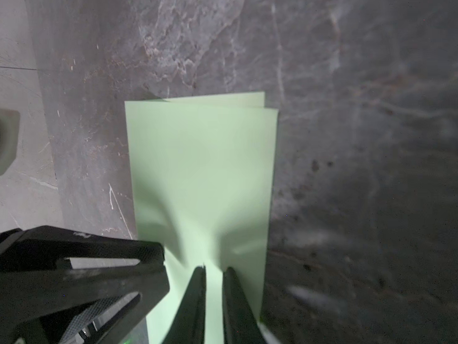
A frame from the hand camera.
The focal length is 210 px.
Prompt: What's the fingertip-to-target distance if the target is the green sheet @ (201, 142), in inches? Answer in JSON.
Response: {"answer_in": 2.2}

